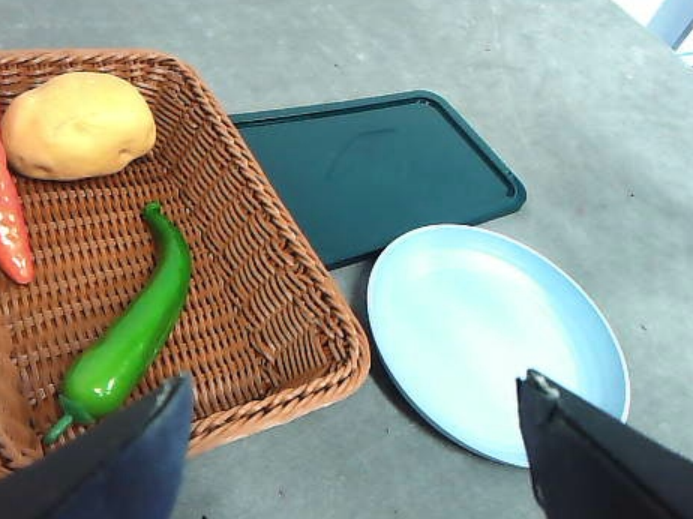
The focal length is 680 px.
- Could you estimate how far the spot at pixel [528, 84] is from the camera (m)?
- 0.785m
- What's the distance from my viewpoint to the basket near [266, 287] (m)?
- 0.418m
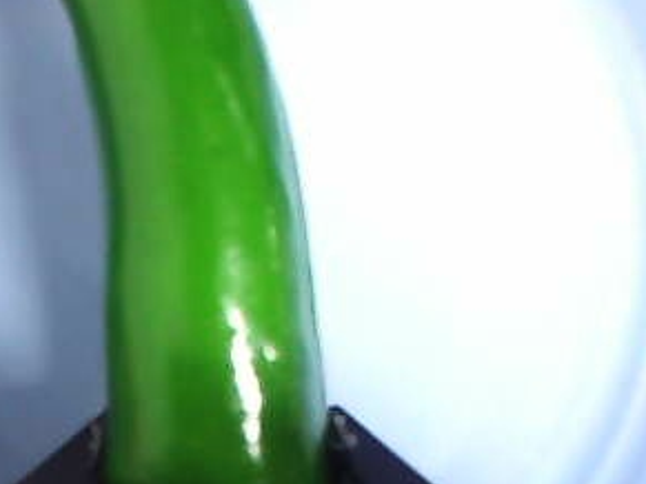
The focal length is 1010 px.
- Could you estimate how far the spot at pixel [194, 358] is from the camera (m)?
- 0.114m
- What's the distance from my viewpoint to the plate near [604, 152] (m)?
- 0.235m
